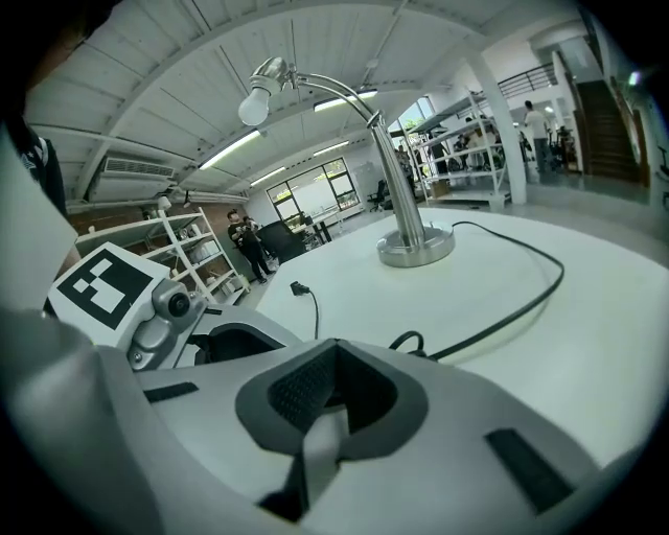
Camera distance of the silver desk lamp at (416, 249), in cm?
24.0
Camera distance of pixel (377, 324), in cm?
17.6
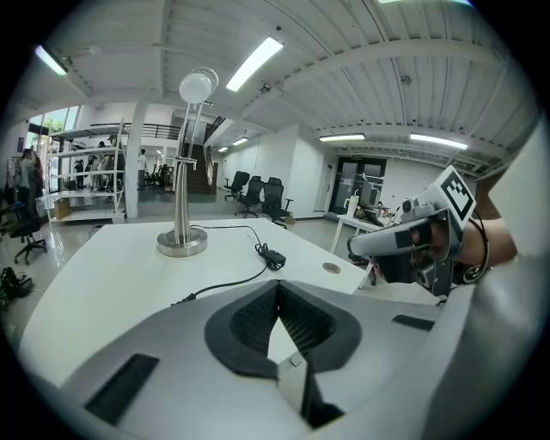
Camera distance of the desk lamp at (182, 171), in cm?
28.8
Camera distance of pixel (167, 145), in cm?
329.4
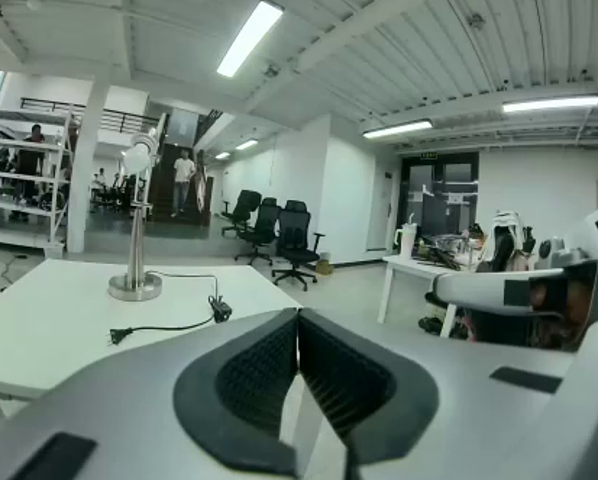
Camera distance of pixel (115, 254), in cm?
269.9
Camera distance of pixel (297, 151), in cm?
402.7
